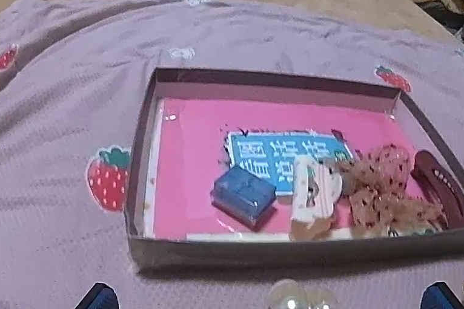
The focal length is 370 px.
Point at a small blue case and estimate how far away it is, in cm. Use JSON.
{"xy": [241, 198], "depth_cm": 27.9}
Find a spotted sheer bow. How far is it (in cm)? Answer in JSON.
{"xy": [380, 188], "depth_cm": 31.9}
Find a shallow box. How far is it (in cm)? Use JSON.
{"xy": [303, 252], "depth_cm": 25.0}
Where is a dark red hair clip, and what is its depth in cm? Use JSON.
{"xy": [440, 188], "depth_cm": 33.0}
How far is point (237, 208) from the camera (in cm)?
28.4
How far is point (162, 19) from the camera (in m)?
0.53
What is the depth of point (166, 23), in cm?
51.9
